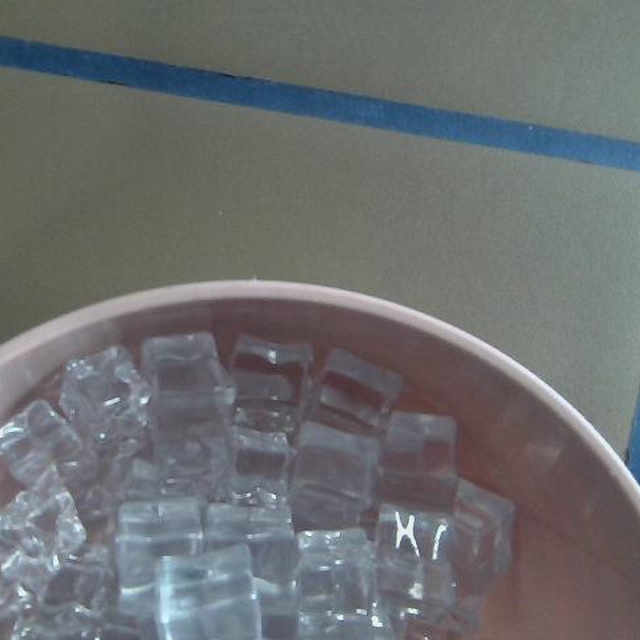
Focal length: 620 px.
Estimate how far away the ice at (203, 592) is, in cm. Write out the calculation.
True span ~ 2.7 cm
Edge pixels: (157, 592), (255, 592)
Apparent span = 255 - 157 = 98 px
Distance from the camera = focal length * true span / apparent span = 620 * 2.7 / 98 = 17.1 cm
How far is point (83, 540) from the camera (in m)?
0.18
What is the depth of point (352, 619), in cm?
17.4
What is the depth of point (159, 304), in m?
0.13
